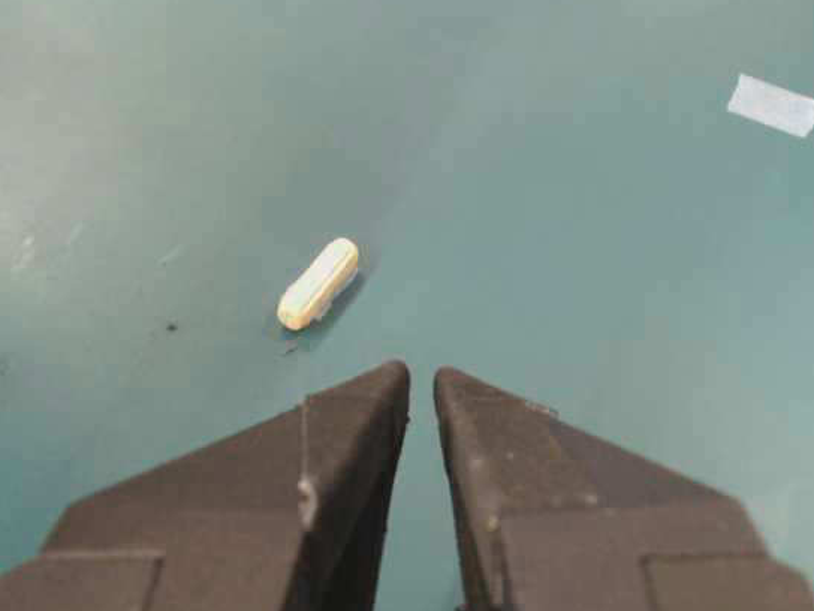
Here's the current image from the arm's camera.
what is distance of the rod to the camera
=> 22.4 cm
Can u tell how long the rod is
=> 2.7 cm
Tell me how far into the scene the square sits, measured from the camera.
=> 29.6 cm
